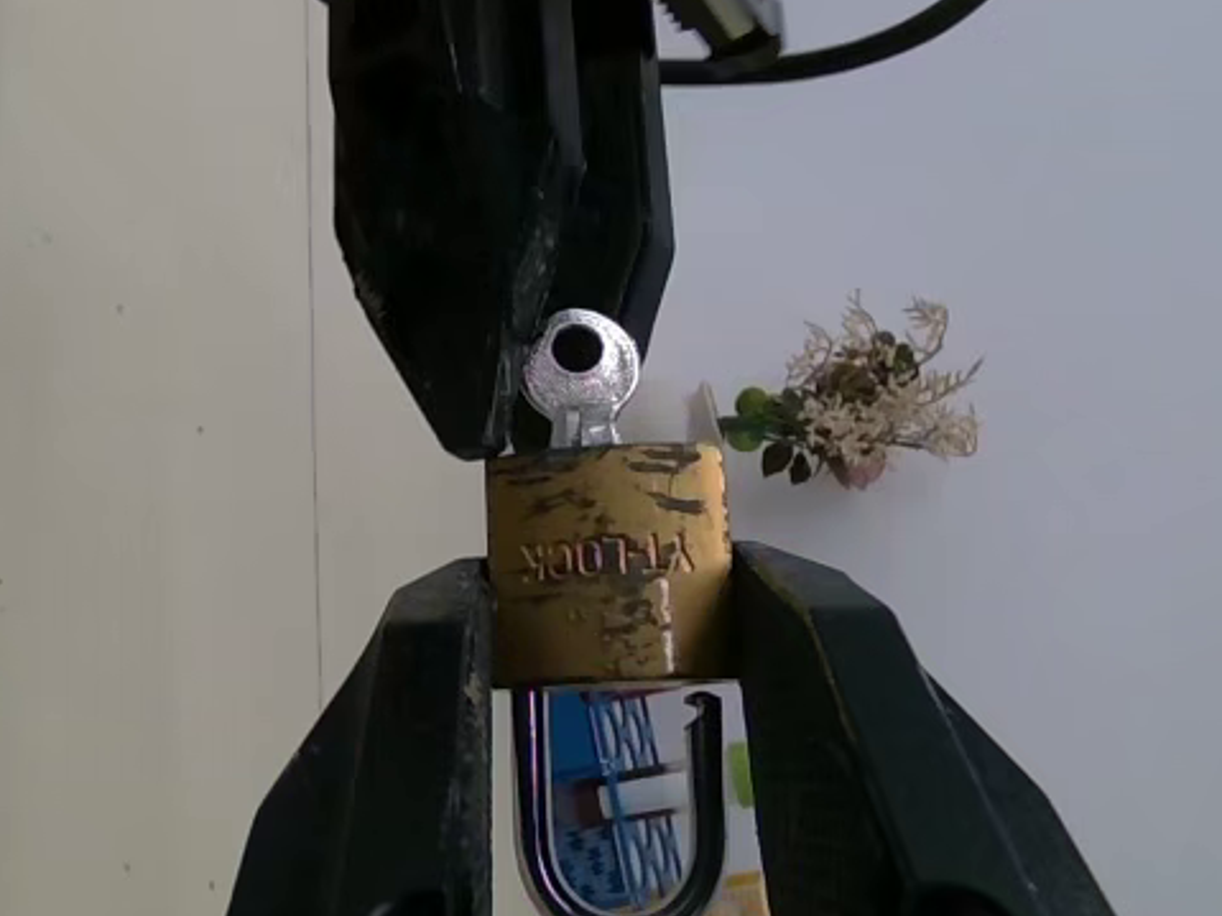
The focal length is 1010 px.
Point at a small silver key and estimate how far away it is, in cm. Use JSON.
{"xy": [577, 366], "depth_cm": 10.7}
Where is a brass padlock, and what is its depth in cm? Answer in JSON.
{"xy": [611, 549], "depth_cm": 9.8}
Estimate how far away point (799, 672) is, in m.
0.078
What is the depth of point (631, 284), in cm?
11.4
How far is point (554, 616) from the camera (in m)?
0.098
